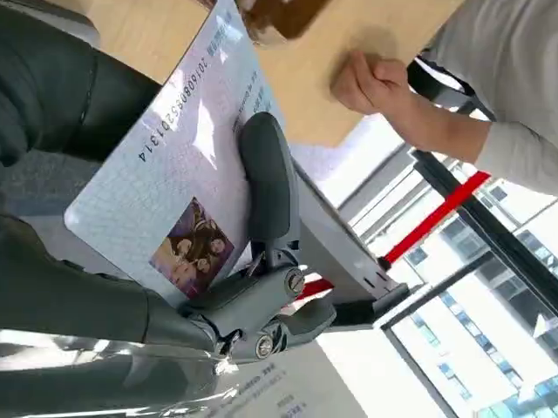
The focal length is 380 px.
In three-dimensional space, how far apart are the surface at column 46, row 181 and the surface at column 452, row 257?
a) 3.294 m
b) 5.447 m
a)
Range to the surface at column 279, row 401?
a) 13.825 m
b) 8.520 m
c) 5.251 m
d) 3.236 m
d)
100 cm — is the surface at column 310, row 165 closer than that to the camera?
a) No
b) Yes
a)
